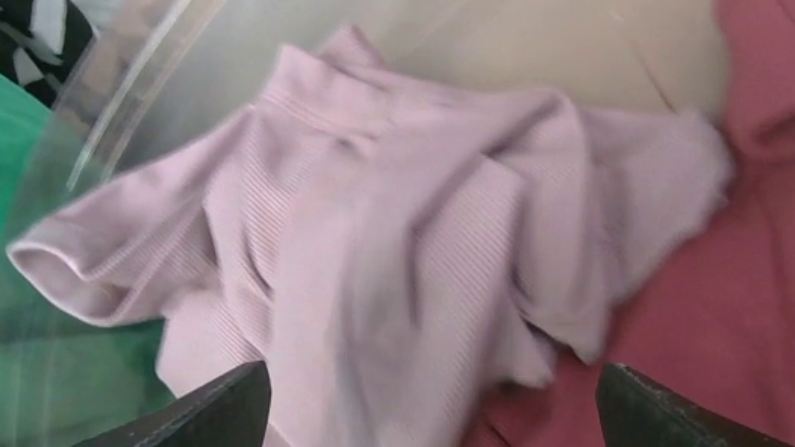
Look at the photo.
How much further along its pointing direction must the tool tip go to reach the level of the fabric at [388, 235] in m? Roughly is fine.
0.04 metres
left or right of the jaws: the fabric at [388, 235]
left
